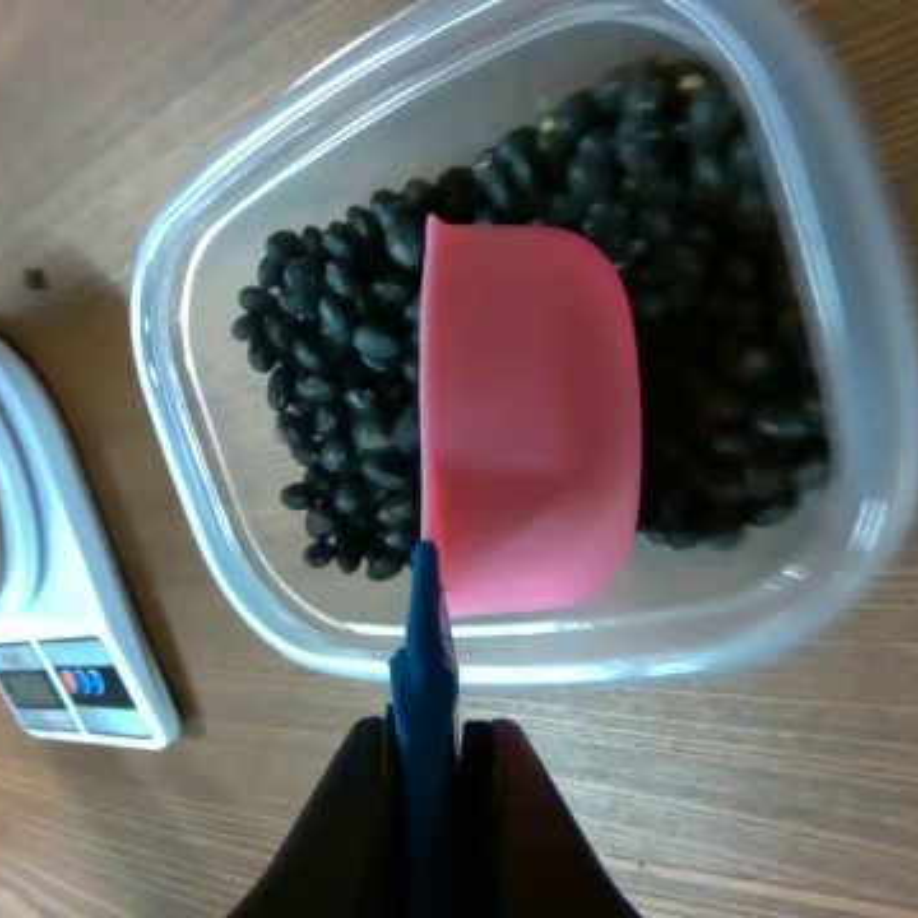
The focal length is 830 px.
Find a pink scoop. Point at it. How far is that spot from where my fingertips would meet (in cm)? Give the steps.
Where the fingertips would meet: pixel (441, 761), depth ≈ 9.5 cm
Pink scoop: pixel (529, 360), depth ≈ 13.5 cm
Ahead = object depth - fingertip depth = 13.5 - 9.5 = 4.0 cm
Right of the fingertips ≈ 1.4 cm
Down from the fingertips ≈ -5.1 cm
Total distance = √(ahead² + right² + down²) = √(4.0² + 1.4² + (-5.1)²) = 6.6 cm
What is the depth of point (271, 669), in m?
0.33
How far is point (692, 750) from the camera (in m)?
0.23
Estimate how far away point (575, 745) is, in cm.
25.2
